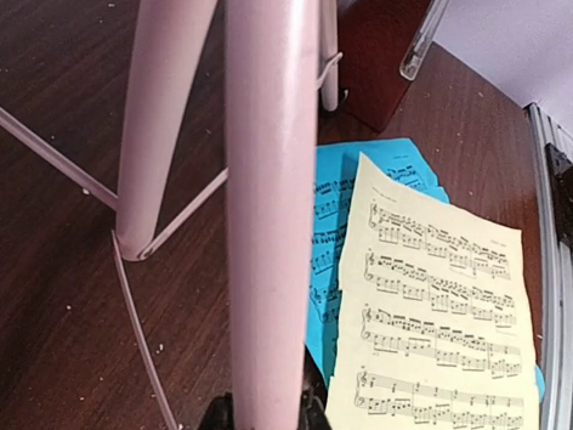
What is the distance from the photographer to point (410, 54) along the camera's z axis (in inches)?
12.92

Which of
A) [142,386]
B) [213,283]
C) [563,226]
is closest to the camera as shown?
[142,386]

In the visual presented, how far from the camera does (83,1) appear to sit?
1.104ft

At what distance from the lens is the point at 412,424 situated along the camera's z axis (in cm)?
24.4

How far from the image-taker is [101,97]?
0.943ft

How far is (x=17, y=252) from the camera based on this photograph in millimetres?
208

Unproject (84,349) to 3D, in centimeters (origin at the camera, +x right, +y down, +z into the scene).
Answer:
(-11.1, 7.5, 19.9)

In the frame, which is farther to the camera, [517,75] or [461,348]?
[517,75]

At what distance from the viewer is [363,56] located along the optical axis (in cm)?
34.3

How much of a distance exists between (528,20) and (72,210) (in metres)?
0.686

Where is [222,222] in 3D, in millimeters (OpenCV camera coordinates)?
(-43, 5, 275)

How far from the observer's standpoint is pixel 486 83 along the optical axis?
57.8cm

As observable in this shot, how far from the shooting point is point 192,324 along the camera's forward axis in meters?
0.232

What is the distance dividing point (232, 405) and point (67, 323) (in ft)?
0.553

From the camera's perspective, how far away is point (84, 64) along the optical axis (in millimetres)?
297

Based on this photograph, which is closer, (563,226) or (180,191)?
(180,191)

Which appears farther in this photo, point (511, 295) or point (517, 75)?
point (517, 75)

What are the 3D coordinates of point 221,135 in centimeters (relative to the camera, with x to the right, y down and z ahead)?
(-5.1, -6.3, 31.4)

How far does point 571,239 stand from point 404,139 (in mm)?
273

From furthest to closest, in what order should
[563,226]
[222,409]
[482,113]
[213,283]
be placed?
[482,113] → [563,226] → [213,283] → [222,409]

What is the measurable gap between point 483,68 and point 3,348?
2.441 feet

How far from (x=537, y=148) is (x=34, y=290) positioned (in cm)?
64.3

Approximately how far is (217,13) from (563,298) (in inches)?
19.64
